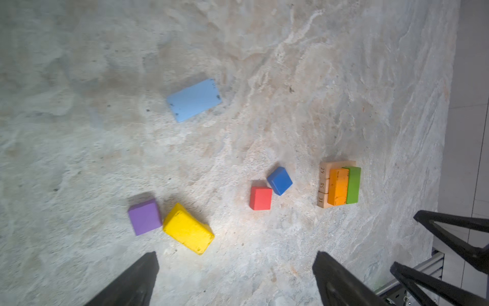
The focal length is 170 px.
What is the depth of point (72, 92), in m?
0.17
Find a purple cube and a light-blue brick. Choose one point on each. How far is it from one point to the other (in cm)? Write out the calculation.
Purple cube: pixel (144, 216), depth: about 19.6 cm
Light-blue brick: pixel (194, 100), depth: about 20.3 cm
Offset in the image plane: about 13.8 cm
Depth offset = 20.3 - 19.6 = 0.7 cm
Total distance = sqrt(offset in the image plane^2 + depth offset^2) = sqrt(13.8^2 + 0.7^2) = 13.8 cm
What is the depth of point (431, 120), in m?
0.43
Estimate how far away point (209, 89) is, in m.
0.21
